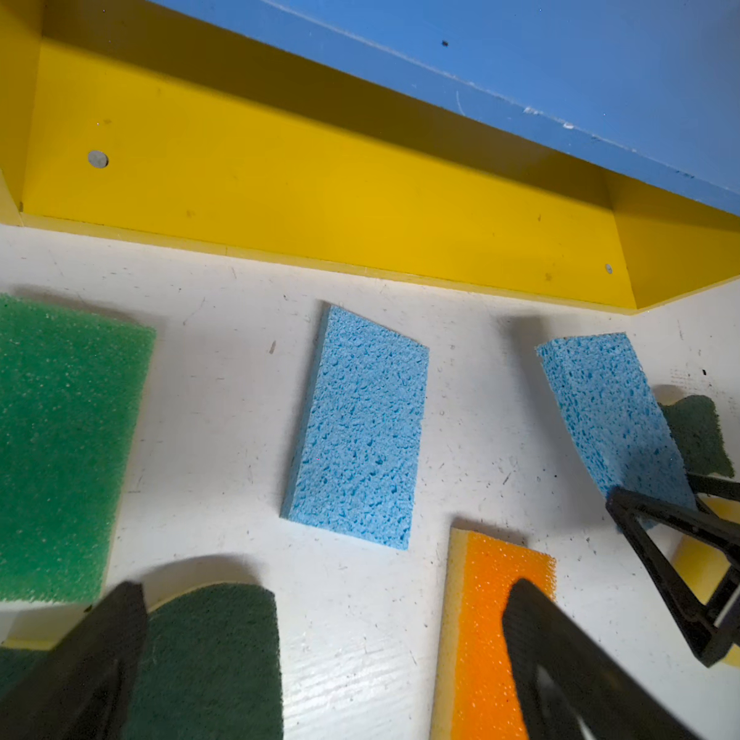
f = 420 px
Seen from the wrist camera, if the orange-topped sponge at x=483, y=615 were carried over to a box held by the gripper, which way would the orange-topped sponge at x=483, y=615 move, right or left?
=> left
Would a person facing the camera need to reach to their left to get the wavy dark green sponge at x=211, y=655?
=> no
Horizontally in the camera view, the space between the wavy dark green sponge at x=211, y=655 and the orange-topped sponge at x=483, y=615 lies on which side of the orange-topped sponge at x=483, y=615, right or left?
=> left
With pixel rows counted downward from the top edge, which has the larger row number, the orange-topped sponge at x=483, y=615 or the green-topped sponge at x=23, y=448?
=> the orange-topped sponge
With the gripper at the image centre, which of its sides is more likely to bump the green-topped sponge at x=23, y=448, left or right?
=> left
